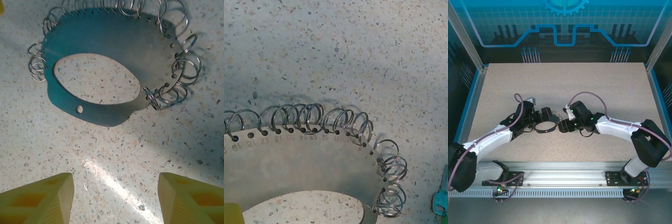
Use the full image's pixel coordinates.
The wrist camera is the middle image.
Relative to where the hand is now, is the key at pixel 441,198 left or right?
Going by the photo, right.
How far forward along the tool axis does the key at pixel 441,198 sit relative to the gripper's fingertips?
Approx. 12.8 centimeters.
